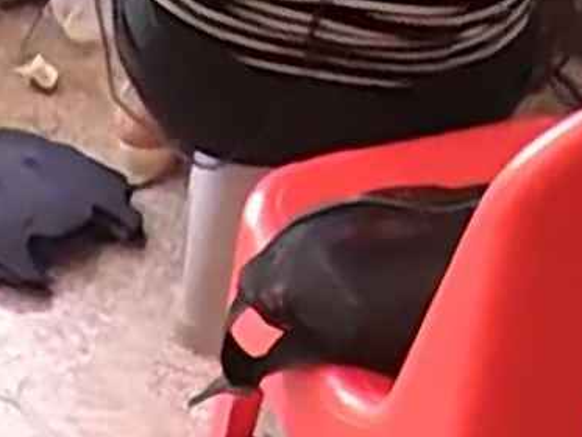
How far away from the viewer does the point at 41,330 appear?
4.050ft

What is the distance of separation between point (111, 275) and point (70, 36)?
1.666 feet

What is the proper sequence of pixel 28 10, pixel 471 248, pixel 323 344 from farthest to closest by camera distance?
1. pixel 28 10
2. pixel 323 344
3. pixel 471 248

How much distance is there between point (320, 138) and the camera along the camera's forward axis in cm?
112.1

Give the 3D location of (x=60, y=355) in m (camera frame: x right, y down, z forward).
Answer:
(-0.231, 0.136, 1.212)

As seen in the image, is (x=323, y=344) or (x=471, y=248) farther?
(x=323, y=344)

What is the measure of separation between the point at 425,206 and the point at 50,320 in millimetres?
576

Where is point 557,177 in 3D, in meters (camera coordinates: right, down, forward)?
(0.119, -0.018, 0.550)

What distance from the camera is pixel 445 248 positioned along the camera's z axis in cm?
77.2

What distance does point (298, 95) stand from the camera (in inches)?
41.94

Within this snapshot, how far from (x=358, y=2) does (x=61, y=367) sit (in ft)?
1.560

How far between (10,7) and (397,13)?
98.7 cm

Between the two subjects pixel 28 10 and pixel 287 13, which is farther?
pixel 28 10

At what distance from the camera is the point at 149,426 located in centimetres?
112.7

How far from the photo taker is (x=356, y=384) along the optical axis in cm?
74.7

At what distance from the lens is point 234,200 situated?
3.631 ft

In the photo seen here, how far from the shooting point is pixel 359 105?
3.501ft

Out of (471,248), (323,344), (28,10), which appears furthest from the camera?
(28,10)

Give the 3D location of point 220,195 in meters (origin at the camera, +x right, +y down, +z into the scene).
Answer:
(-0.064, -0.020, 1.113)

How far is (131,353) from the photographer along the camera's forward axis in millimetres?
1208

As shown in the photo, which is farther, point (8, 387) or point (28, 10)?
point (28, 10)

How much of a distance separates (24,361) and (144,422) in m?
0.151

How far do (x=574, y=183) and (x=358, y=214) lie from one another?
0.230 m
